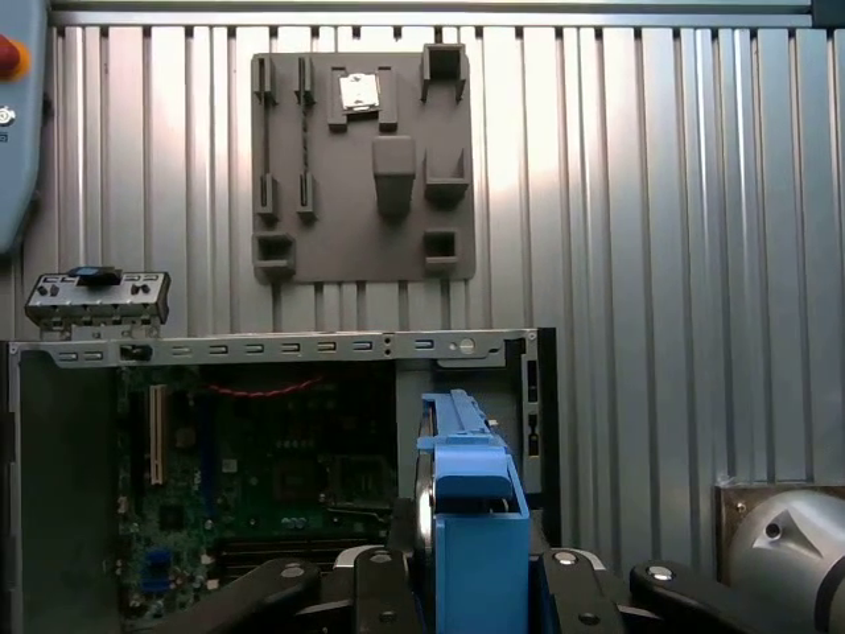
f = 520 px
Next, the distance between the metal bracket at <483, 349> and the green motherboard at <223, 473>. 284 millimetres
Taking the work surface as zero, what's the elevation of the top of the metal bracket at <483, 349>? 179 millimetres
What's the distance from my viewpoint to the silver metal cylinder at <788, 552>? 453 millimetres
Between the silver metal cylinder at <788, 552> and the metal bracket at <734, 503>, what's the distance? 57 millimetres
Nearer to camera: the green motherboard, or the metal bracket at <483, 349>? the metal bracket
